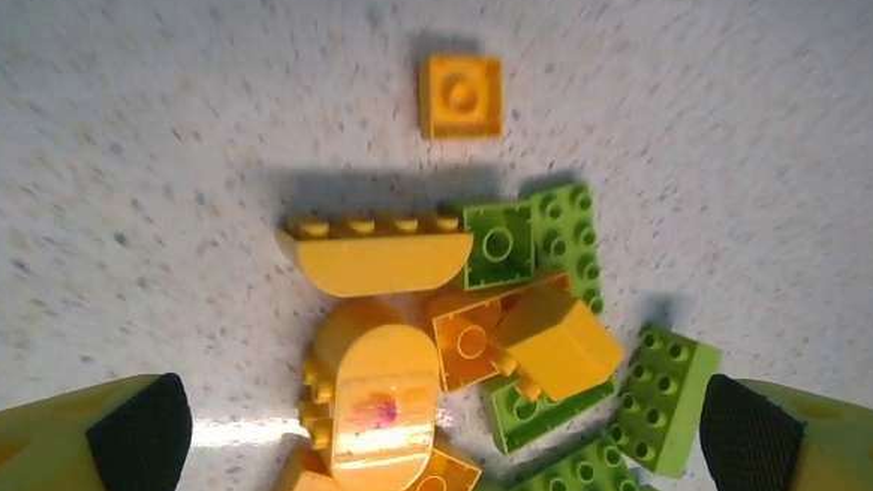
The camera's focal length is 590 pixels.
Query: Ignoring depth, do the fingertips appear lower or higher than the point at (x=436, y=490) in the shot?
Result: higher
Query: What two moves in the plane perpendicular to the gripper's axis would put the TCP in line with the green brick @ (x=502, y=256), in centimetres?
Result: 2.2 cm right, then 5.2 cm down
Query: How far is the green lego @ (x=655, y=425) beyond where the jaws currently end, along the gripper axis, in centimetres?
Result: 12.4 cm
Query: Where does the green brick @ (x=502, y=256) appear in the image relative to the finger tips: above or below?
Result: above
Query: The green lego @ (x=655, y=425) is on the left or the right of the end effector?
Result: right
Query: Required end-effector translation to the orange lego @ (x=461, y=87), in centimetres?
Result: 0.5 cm right, then 0.6 cm up, then 15.3 cm forward
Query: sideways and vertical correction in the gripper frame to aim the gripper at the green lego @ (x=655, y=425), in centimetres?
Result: 9.7 cm right, then 14.5 cm down
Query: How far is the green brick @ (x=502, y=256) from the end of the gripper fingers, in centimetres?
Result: 13.5 cm
